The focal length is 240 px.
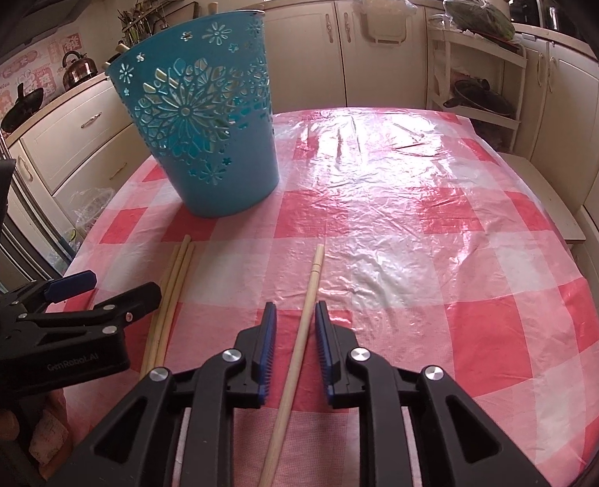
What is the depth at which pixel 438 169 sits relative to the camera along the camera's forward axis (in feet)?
0.680

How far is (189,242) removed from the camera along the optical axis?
0.188m

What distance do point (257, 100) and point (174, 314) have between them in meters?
0.162

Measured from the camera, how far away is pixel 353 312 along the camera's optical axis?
128 millimetres

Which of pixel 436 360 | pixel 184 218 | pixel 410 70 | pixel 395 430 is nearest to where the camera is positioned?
pixel 395 430

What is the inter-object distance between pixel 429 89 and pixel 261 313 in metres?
1.139

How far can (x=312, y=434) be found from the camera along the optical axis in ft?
0.282

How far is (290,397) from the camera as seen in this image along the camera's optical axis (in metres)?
0.100

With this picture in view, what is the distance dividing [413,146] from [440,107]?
764 mm

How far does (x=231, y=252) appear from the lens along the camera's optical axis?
0.571 ft

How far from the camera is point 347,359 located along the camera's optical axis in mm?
77

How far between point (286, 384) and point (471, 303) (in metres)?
0.116

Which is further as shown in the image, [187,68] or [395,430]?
[187,68]

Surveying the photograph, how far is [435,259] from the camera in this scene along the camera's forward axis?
141mm

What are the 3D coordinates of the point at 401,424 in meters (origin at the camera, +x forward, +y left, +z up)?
(0.045, -0.027, -0.047)

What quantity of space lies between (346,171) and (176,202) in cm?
18.1

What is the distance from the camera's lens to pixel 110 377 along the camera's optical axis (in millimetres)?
109

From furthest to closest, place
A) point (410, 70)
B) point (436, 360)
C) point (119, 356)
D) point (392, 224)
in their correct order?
point (410, 70) → point (392, 224) → point (436, 360) → point (119, 356)

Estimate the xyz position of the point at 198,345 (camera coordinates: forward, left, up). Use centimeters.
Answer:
(12.6, 6.1, -6.1)

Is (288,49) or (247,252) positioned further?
(288,49)

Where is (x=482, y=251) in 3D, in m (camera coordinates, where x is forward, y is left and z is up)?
(0.136, -0.132, -0.005)

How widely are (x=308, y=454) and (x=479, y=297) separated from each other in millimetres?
130

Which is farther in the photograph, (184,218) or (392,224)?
(184,218)
